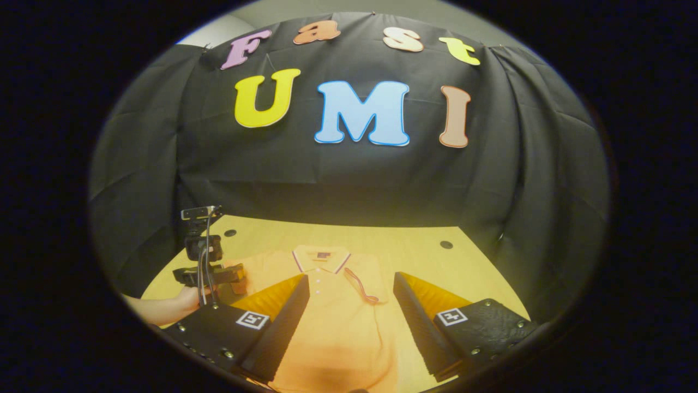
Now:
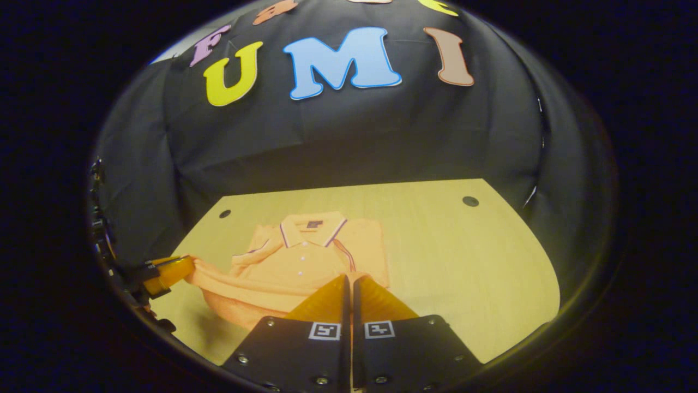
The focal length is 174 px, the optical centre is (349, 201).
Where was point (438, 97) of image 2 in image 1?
[434, 158]
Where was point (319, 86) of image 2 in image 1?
[341, 135]
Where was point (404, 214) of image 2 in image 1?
[395, 252]
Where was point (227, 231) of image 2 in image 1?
[234, 249]
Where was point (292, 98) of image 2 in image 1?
[315, 140]
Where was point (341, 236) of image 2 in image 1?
[348, 266]
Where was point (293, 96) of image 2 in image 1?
[317, 138]
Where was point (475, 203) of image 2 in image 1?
[450, 246]
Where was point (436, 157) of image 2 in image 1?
[423, 207]
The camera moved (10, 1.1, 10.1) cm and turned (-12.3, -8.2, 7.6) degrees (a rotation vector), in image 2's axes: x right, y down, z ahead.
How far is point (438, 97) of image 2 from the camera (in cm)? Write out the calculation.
Match in image 1: (434, 158)
Lens distortion: too large to triangulate
Depth by eye ≈ 38.8 cm
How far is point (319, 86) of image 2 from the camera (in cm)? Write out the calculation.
Match in image 1: (341, 135)
Lens distortion: too large to triangulate
Depth by eye ≈ 40.9 cm
